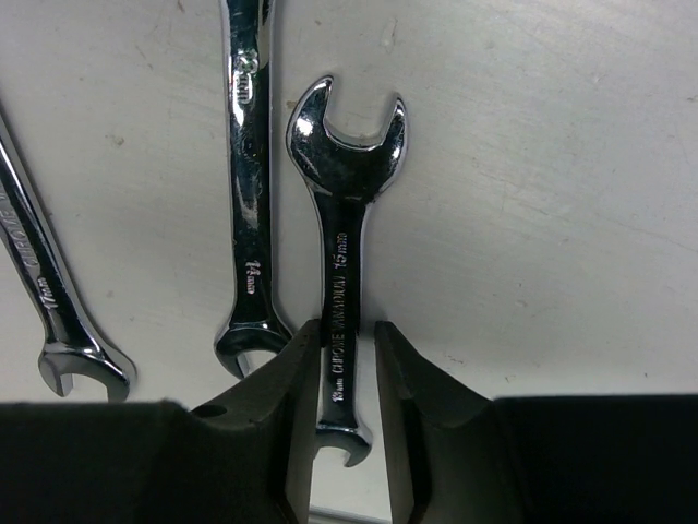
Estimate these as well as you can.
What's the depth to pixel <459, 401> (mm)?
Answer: 78 mm
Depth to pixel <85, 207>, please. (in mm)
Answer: 125 mm
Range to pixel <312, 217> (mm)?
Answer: 124 mm
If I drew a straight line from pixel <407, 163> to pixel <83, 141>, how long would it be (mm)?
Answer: 87 mm
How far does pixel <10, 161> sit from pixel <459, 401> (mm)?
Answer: 130 mm
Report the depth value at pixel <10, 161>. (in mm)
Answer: 115 mm
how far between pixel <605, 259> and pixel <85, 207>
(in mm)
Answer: 156 mm
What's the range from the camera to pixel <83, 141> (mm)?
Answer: 114 mm
